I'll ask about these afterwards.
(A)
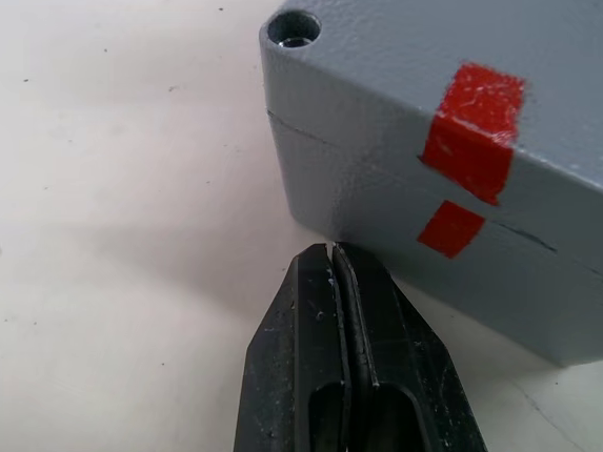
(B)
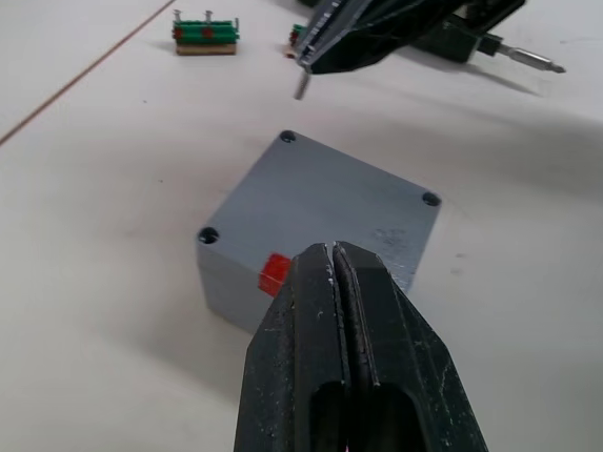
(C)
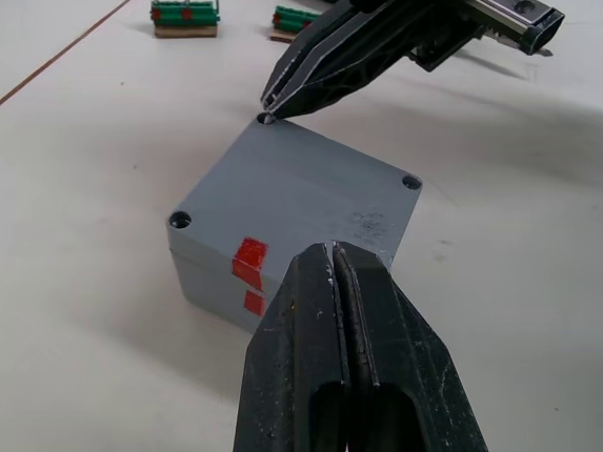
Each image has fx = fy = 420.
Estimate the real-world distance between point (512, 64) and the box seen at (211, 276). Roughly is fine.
My estimate is 319mm.
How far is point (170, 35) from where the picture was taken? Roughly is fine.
The depth is 281mm.
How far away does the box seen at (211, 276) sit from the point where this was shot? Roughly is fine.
About 151mm.
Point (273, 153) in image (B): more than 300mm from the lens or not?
no
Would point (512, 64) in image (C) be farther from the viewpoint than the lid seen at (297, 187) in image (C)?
yes
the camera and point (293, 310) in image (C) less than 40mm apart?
no
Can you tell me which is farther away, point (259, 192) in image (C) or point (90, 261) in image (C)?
Point (90, 261) in image (C) is the farther one.
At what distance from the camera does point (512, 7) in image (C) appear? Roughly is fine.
Roughly 144mm.
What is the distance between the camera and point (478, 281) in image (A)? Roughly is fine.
Close to 76mm.
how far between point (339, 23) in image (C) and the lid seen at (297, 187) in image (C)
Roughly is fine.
It's about 69mm.
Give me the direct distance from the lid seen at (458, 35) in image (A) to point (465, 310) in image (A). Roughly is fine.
Around 58mm.
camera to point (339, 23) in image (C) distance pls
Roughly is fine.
The depth is 164mm.
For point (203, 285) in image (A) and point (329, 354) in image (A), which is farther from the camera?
That would be point (203, 285) in image (A).
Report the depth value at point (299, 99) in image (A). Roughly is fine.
Approximately 62mm.
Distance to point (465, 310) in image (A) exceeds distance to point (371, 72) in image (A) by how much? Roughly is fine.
That's about 37mm.
